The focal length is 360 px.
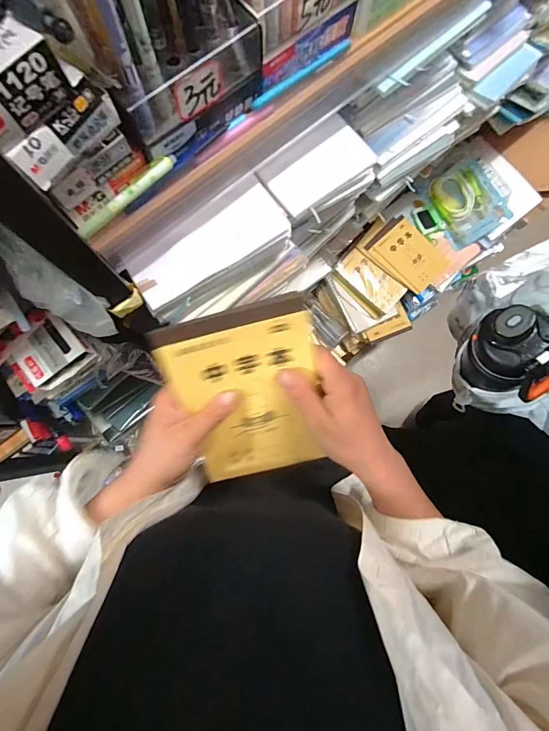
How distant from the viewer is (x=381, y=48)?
415mm

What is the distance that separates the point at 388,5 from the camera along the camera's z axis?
386 mm

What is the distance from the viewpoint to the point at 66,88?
0.234 metres

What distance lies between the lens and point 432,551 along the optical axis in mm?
310

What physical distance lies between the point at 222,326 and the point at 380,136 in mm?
430

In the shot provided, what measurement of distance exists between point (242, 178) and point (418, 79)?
0.329 metres

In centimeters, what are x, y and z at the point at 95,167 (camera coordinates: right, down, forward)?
(-14.9, -16.5, 30.2)

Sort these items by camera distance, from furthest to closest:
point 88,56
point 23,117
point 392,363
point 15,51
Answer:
point 392,363 > point 88,56 > point 23,117 > point 15,51

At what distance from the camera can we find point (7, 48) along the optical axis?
20.4 cm

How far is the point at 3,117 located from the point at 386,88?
41.6cm

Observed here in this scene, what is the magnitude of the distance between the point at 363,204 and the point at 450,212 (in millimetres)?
437

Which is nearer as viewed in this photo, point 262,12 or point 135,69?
point 135,69

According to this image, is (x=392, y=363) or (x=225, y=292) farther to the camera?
(x=392, y=363)

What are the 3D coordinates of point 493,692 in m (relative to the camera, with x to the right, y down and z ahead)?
(0.115, 0.172, 0.190)

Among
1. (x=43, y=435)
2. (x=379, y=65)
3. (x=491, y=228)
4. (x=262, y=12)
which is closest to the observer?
(x=262, y=12)

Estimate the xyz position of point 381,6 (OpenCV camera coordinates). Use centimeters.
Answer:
(11.2, -37.8, 38.1)

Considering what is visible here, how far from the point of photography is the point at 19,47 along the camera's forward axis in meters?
0.205

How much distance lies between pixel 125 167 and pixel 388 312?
0.748 metres

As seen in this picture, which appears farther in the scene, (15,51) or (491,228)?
(491,228)

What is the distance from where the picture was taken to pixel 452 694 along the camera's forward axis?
0.160 m

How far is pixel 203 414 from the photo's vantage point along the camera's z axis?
12.71 inches

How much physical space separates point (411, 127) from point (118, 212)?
461 millimetres

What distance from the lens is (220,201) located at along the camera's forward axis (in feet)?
1.356
